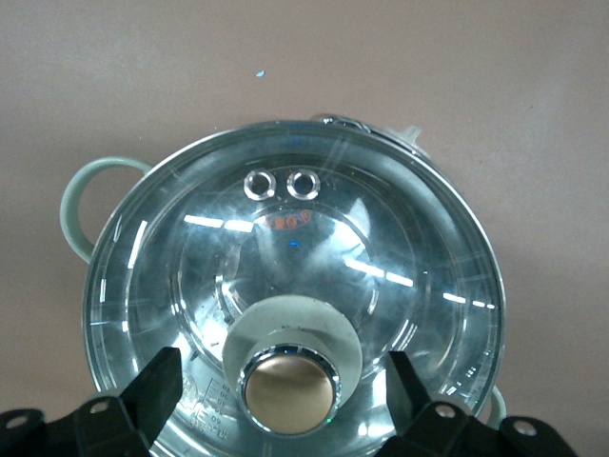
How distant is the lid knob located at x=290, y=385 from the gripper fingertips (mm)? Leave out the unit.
14

